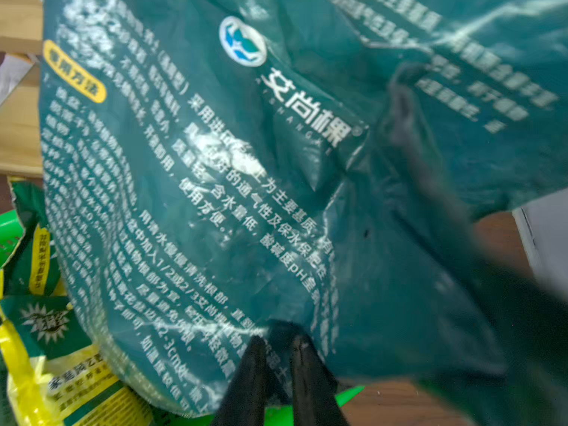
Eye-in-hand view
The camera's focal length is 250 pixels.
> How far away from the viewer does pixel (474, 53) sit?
Around 5.9 centimetres.
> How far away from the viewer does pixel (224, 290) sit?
Around 9.8 centimetres.
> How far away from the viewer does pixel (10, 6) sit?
Around 19.1 centimetres.
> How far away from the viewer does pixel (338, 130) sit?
Around 7.2 centimetres.
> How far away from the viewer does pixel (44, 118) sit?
Around 10.5 centimetres.
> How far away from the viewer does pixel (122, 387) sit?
Around 19.2 centimetres.
